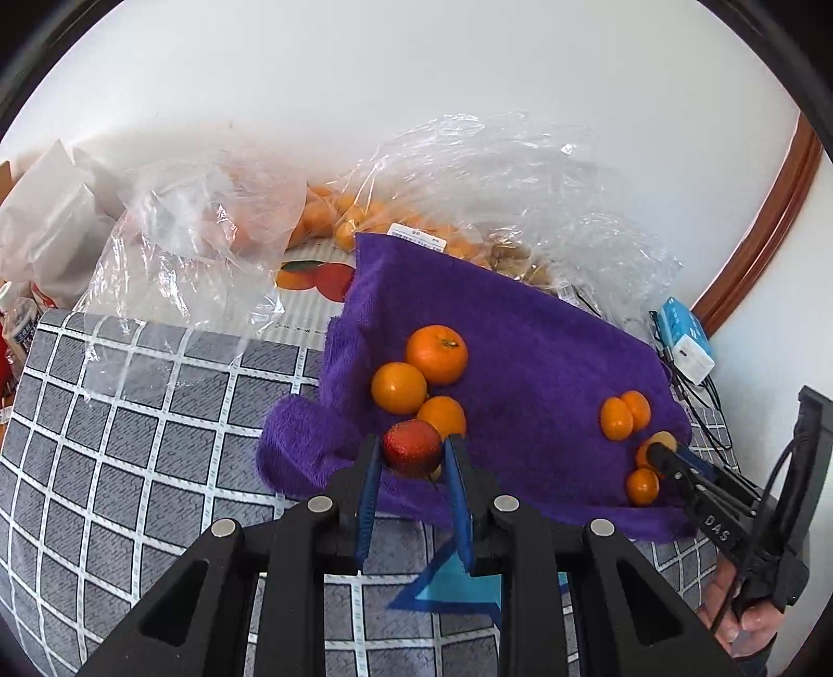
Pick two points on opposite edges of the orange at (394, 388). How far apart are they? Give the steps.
Physical size ≈ 3.3 cm
Endpoints: (370, 388), (426, 388)
Size in the image = 426 - 370 = 56 px
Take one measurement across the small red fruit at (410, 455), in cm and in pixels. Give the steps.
Physical size ≈ 2.2 cm
Endpoints: (409, 476), (414, 419)
Size in the image = sqrt((414 - 409)^2 + (476 - 419)^2) = 57 px
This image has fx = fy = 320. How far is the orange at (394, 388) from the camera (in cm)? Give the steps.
Distance = focal length * physical size / size in the image = 320 * 3.3 / 56 = 18.9 cm
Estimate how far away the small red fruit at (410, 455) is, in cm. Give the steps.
Distance = focal length * physical size / size in the image = 320 * 2.2 / 57 = 12.4 cm
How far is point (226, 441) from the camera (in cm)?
15.9
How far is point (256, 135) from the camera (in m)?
0.270
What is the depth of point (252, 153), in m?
0.287
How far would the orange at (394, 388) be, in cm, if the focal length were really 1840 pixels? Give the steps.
Distance = focal length * physical size / size in the image = 1840 * 3.3 / 56 = 108.4 cm
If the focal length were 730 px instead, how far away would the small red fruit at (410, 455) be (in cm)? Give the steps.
Distance = focal length * physical size / size in the image = 730 * 2.2 / 57 = 28.2 cm
